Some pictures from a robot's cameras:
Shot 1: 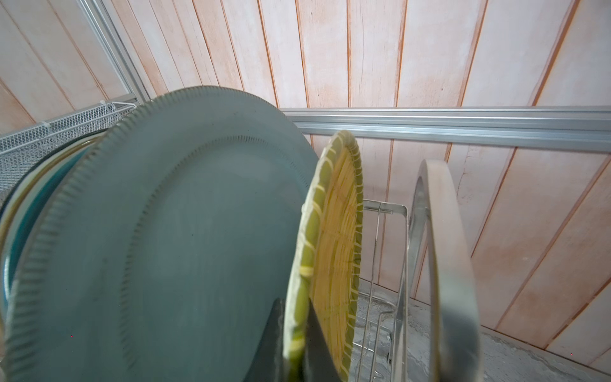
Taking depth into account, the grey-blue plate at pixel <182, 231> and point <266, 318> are 3.8 in apart.
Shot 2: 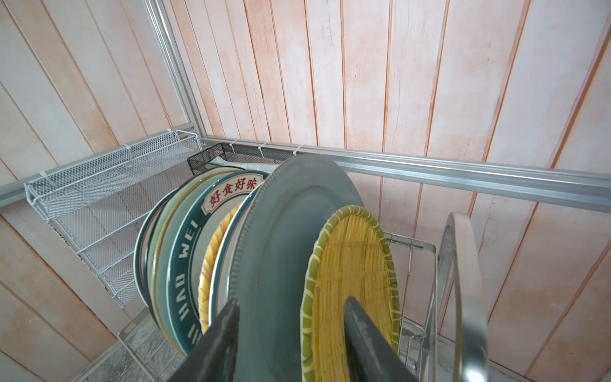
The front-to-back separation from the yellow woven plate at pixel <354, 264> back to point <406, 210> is 9.0 in.
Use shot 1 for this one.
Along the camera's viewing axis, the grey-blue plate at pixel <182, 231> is 4.4 in out.
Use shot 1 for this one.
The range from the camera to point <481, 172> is 11.7 in.
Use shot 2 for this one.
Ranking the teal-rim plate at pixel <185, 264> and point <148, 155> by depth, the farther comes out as point <148, 155>.
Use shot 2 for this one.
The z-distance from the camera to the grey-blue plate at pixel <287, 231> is 7.0 in.
